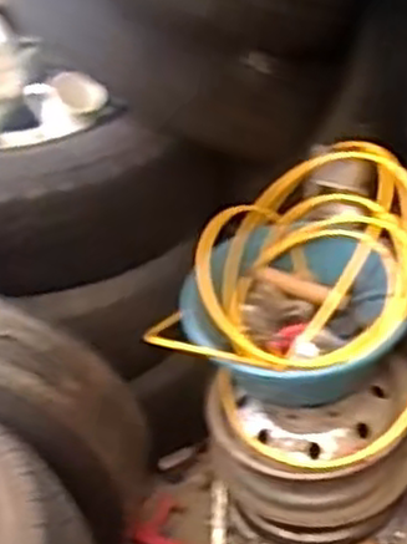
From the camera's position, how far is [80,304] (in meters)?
1.559

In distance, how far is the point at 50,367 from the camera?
4.406 feet

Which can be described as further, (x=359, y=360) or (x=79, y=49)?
(x=79, y=49)

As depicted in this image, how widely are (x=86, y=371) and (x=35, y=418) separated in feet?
0.530

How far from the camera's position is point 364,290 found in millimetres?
1568

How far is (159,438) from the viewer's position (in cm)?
179.2

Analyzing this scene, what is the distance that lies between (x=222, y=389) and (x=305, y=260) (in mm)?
302

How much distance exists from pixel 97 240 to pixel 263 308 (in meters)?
0.331

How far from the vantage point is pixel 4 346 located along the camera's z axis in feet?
4.300

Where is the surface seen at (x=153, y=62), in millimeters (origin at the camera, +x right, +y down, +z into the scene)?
(-82, -361, 1579)

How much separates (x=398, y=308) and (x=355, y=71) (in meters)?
0.503

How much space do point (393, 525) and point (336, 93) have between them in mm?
851

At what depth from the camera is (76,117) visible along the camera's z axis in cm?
159.1

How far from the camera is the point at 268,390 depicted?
1.557 meters

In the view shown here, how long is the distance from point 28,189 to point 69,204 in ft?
0.234

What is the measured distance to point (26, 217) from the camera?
1456 mm

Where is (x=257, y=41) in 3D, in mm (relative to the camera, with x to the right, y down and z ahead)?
(94, -387, 1514)

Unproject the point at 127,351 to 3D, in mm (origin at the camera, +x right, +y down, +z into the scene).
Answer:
(-136, 147, 1589)

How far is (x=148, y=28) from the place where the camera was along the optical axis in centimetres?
155.6
